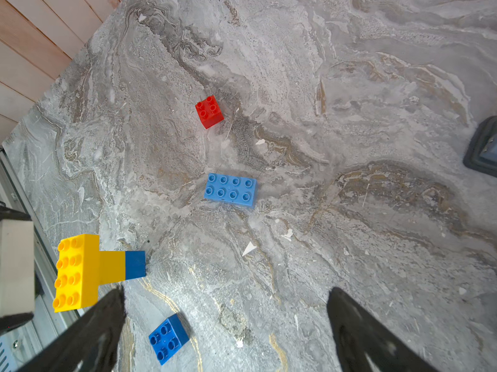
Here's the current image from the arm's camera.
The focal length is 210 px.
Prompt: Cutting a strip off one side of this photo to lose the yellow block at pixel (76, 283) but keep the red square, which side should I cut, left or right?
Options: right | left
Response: left

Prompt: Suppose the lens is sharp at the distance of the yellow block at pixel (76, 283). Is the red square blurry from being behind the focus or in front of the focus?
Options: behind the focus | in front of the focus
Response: behind the focus

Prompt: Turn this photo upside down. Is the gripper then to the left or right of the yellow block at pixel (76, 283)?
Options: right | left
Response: left

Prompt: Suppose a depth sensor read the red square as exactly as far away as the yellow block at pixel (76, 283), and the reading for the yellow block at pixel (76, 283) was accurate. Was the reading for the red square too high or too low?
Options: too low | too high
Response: too low

